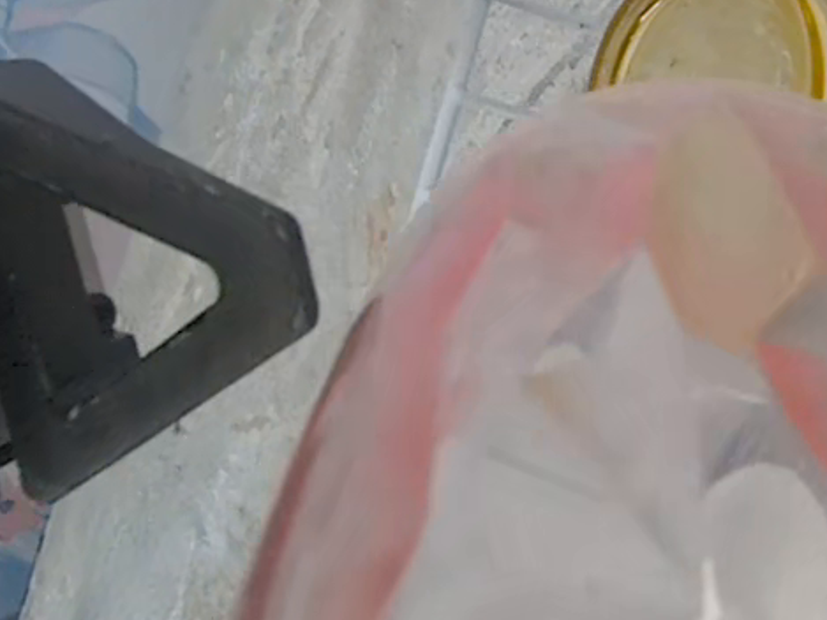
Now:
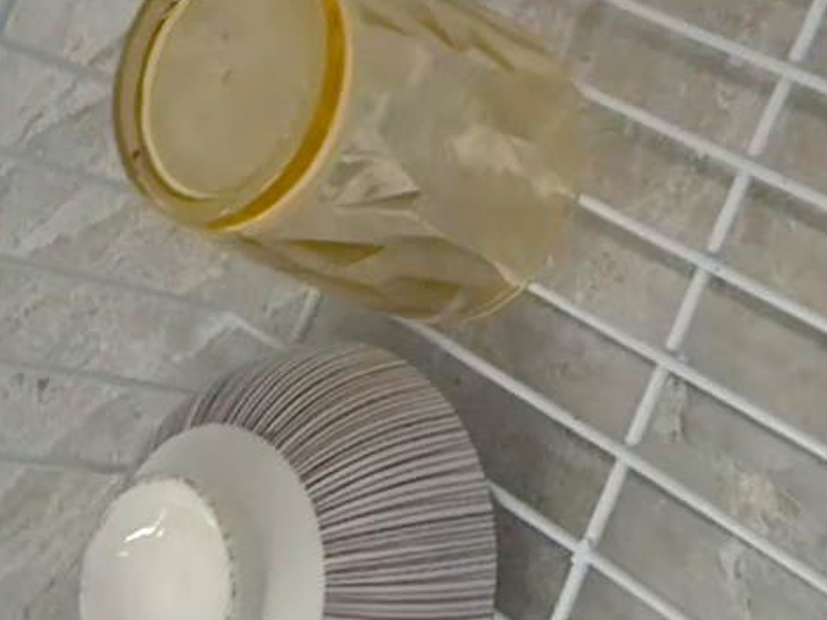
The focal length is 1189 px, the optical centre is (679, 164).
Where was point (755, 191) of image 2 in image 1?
out of view
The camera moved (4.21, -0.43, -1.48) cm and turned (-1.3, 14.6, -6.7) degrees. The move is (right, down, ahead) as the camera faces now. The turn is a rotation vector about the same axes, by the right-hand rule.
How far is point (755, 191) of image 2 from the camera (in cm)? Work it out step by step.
Same point in image 1: out of view, so can't triangulate
Estimated depth ≈ 32.7 cm
